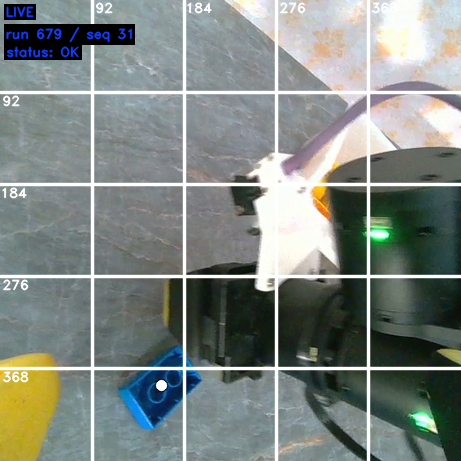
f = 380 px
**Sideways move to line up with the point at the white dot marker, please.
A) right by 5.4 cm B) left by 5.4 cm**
B)

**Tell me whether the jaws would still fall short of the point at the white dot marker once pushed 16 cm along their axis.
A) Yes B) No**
B)

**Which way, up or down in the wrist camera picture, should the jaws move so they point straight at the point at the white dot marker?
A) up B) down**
B)

